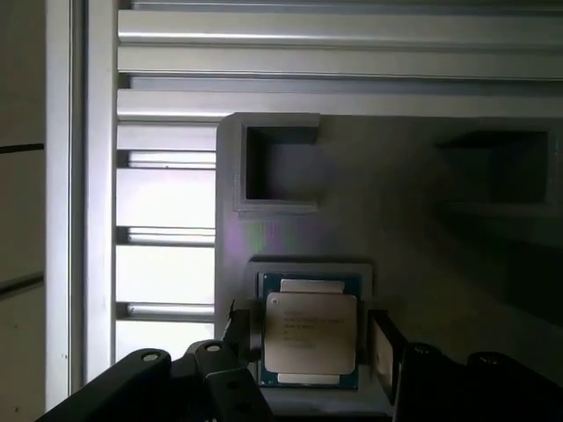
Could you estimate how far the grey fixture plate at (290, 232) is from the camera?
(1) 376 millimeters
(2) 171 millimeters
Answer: (2) 171 millimeters
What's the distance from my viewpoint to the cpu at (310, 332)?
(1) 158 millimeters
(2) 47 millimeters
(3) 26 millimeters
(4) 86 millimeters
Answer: (1) 158 millimeters
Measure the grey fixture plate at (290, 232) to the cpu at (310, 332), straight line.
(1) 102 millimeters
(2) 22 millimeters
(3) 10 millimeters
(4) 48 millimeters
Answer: (4) 48 millimeters
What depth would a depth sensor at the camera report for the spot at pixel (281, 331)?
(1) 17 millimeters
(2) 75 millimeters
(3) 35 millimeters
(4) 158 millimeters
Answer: (4) 158 millimeters
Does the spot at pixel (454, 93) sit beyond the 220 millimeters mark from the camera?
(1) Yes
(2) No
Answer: (2) No
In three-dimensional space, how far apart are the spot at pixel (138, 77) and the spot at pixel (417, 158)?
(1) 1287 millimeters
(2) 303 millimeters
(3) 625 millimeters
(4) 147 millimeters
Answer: (4) 147 millimeters
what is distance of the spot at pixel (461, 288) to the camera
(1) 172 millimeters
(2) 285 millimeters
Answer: (1) 172 millimeters
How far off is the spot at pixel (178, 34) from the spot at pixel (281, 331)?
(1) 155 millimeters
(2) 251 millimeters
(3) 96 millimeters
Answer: (1) 155 millimeters
